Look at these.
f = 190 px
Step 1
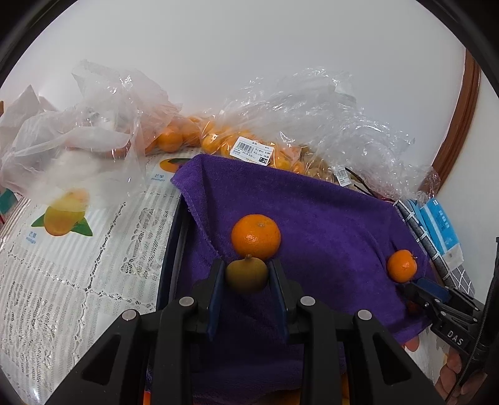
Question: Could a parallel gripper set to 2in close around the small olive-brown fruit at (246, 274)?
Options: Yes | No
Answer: Yes

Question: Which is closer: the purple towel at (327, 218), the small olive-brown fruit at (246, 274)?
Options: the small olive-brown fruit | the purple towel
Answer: the small olive-brown fruit

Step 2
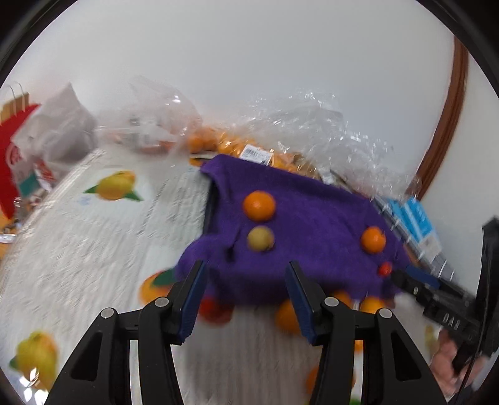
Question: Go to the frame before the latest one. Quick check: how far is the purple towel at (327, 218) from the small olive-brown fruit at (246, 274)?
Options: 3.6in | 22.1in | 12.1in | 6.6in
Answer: 6.6in

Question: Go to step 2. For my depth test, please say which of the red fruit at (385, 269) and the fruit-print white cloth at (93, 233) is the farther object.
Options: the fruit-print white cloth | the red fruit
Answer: the red fruit

